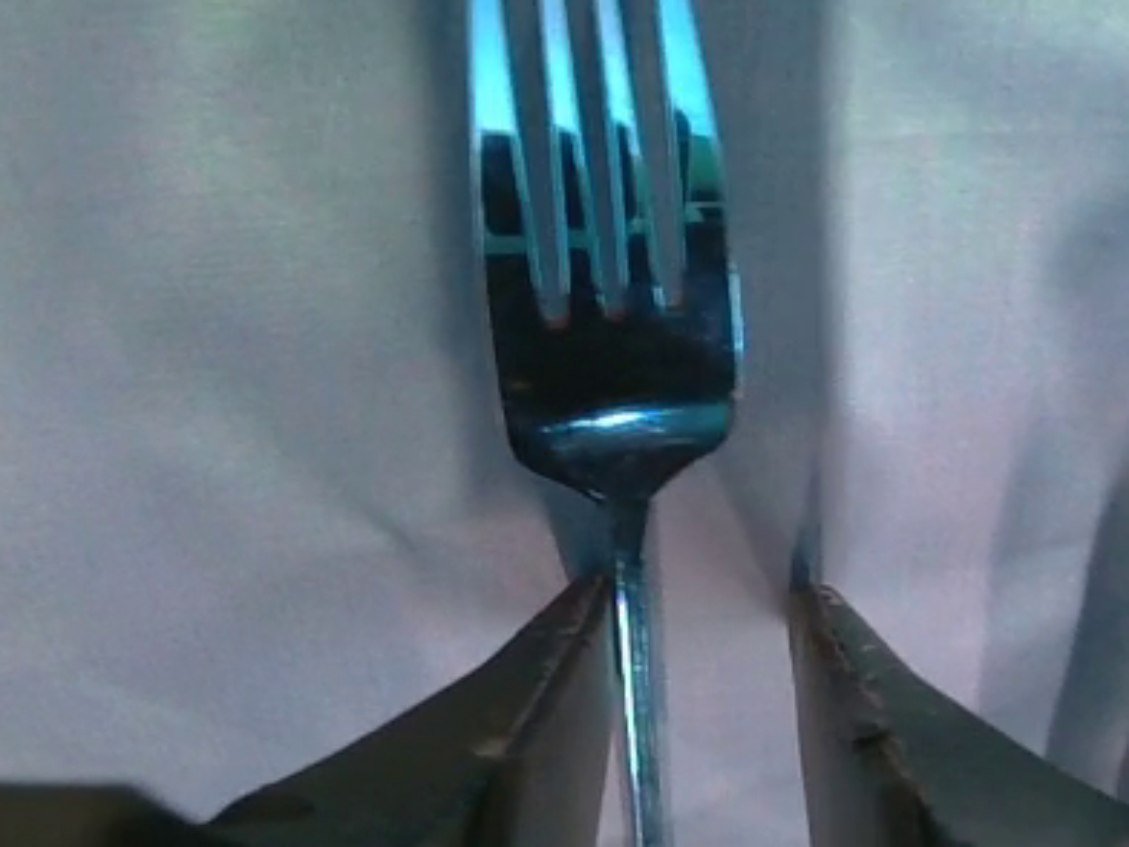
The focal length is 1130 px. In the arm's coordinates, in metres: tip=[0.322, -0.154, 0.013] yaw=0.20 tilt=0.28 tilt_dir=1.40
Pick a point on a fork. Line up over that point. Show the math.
Fork: at (612, 361)
Where the gripper would land: (693, 597)
Offset right in the picture ≈ -0.009 m
Offset up in the picture ≈ 0.044 m
Picture right, in the arm's axes = (cos(yaw), sin(yaw)) = (cos(0.20), sin(0.20)) = (0.980, 0.199)
Picture up, in the arm's axes = (-sin(yaw), cos(yaw)) = (-0.199, 0.980)
Move = offset right * picture right + offset up * picture up = -0.009 * (0.980, 0.199) + 0.044 * (-0.199, 0.980) = (-0.018, 0.041) m
Goal = tip + move = (0.322, -0.154) + (-0.018, 0.041) = (0.304, -0.113) m
Distance to move = sqrt((-0.018)^2 + 0.041^2) = 0.045 m
Already lined up (within 0.02 m)? 0.045 >= 0.02, so no
